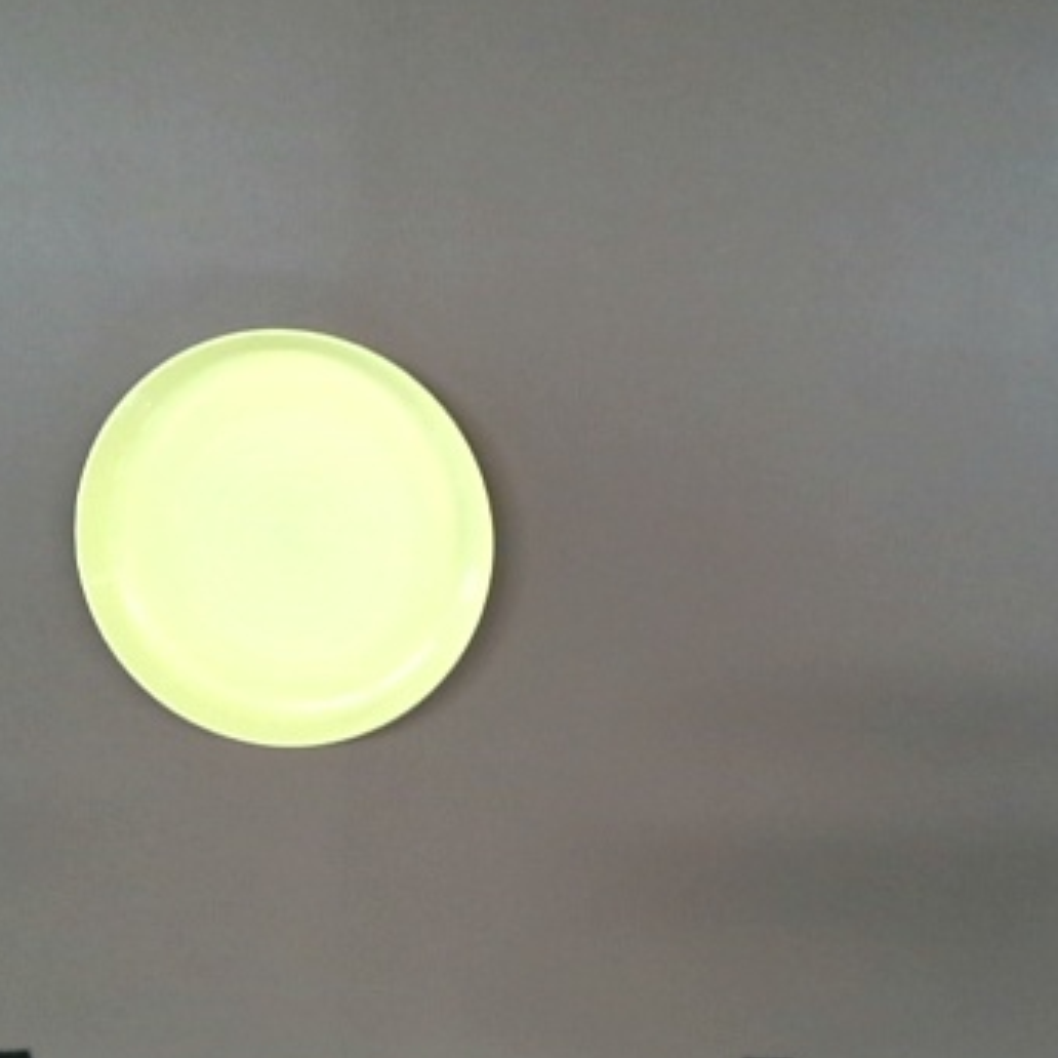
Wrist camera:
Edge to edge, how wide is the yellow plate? 187 mm
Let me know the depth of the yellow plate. 538 mm
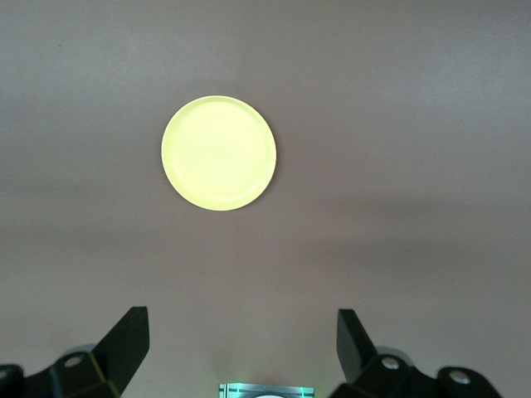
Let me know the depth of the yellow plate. 528 mm
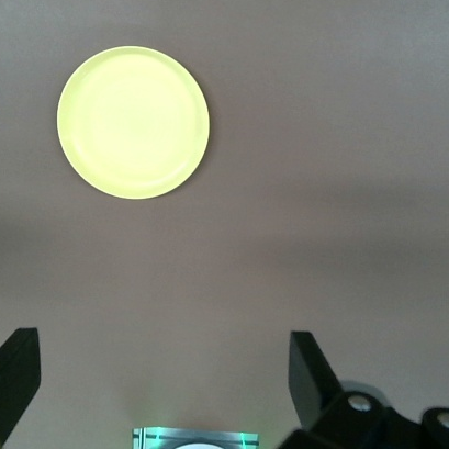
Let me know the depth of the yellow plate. 526 mm
